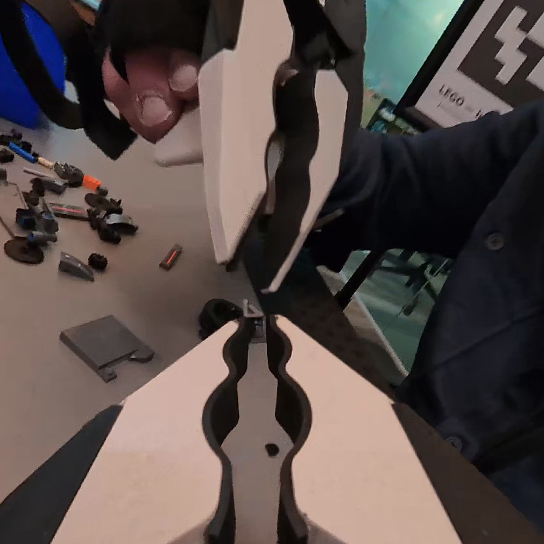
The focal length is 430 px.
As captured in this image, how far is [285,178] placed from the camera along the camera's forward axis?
0.606ft

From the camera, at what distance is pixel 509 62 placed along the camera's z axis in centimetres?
74.1

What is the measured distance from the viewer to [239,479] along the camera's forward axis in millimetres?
228

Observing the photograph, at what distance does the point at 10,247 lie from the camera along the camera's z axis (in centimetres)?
29.2

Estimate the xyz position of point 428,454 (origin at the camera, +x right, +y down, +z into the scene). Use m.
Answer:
(0.030, 0.035, 0.077)

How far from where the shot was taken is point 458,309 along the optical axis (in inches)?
14.73

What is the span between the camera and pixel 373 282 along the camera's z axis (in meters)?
3.149

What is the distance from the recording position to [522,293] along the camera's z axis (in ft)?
1.183

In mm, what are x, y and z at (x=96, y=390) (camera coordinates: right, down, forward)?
(-99, 69, 230)

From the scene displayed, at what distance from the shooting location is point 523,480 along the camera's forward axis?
299 millimetres

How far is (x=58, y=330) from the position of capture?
255mm
